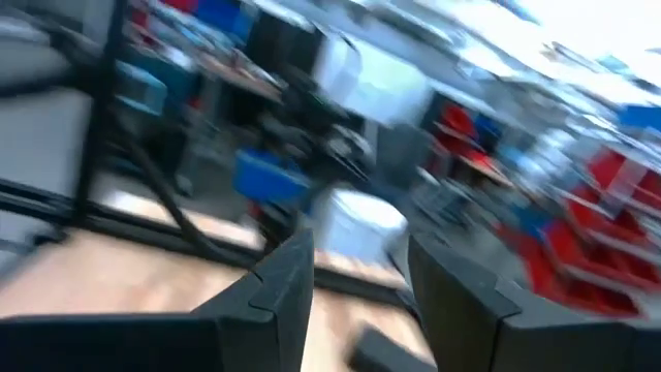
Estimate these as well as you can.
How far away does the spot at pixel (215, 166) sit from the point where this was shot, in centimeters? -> 299.1cm.
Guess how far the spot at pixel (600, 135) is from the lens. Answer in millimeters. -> 2694mm.
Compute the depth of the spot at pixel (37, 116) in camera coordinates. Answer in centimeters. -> 261.0cm.
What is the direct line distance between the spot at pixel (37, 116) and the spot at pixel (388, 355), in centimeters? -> 328.4cm.
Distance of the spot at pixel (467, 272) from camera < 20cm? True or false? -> True.
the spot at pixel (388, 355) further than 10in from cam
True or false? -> True.
